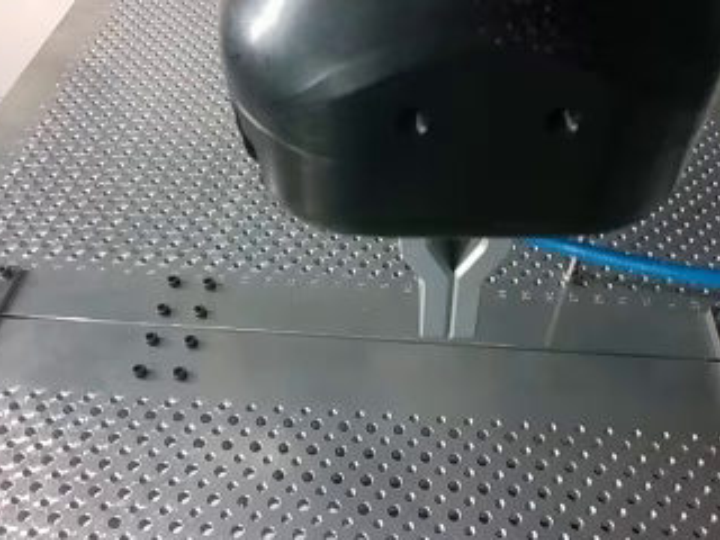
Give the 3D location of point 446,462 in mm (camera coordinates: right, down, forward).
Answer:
(60, 134, 470)

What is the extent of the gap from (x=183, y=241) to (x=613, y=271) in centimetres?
37.9

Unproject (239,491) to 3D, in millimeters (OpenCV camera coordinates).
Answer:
(-81, 149, 461)

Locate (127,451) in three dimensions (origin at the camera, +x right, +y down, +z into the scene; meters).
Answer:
(-0.163, 0.127, 0.486)

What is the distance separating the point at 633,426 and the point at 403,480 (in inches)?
6.78

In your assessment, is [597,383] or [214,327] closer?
[597,383]

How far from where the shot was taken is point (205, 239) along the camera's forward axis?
621 mm

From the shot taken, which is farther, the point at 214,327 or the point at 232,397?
the point at 214,327

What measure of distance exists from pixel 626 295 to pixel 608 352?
64 millimetres

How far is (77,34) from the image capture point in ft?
2.809

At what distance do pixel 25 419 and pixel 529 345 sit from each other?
37.8 cm

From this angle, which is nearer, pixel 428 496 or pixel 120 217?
pixel 428 496

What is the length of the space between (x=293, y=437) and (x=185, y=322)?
14.0 cm

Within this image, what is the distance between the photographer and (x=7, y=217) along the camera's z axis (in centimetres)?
64.4

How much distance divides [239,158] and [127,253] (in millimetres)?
152

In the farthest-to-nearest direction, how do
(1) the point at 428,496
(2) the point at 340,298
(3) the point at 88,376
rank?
1. (2) the point at 340,298
2. (3) the point at 88,376
3. (1) the point at 428,496

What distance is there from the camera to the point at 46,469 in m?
0.476

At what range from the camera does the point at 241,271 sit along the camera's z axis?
594 mm

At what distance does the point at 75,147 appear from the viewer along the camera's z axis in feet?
2.338

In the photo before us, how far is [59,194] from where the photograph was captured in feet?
2.179

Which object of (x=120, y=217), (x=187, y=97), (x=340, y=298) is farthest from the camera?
(x=187, y=97)

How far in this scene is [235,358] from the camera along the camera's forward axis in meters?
0.533

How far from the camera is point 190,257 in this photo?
60.7cm
